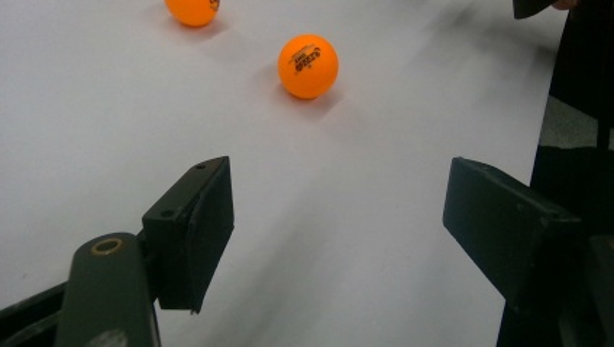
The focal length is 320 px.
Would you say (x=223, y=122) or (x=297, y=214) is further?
(x=223, y=122)

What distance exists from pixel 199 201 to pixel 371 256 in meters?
0.112

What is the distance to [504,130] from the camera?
0.787 ft

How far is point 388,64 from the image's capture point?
262mm

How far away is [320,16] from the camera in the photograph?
0.938 ft

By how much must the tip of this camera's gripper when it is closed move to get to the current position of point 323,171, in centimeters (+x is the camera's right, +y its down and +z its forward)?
(0.0, -0.3, 7.6)

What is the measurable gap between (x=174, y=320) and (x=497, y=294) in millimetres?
157

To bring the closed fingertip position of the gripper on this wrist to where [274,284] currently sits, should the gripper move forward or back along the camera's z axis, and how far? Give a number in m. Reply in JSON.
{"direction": "forward", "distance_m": 0.035}

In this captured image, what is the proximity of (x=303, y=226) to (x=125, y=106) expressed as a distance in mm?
130

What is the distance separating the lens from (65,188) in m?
0.154

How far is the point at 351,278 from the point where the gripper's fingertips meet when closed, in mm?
66

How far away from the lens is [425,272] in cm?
16.2

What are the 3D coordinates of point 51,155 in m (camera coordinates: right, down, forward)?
(-0.133, -0.010, 0.162)

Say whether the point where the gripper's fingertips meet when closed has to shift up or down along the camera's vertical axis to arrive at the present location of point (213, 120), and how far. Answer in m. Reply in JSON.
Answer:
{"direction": "up", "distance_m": 0.035}

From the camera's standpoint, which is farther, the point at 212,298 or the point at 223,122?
the point at 223,122

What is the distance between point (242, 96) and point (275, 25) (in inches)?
3.67

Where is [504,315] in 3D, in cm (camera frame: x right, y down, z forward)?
(10.0, 7.2, 15.7)

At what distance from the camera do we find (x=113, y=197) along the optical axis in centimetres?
15.5

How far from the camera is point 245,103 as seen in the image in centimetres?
20.8

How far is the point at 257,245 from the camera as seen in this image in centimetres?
15.5

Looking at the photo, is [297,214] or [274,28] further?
[274,28]

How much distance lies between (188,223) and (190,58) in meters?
0.190

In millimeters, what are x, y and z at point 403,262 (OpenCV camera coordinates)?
(50, 46, 164)

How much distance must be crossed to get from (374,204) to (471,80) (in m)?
0.169

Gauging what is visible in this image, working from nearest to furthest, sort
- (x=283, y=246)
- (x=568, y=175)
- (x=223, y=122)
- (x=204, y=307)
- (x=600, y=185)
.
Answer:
(x=204, y=307) < (x=283, y=246) < (x=223, y=122) < (x=600, y=185) < (x=568, y=175)

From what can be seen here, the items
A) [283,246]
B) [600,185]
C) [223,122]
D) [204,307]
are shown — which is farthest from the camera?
[600,185]

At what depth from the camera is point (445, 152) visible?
0.705 ft
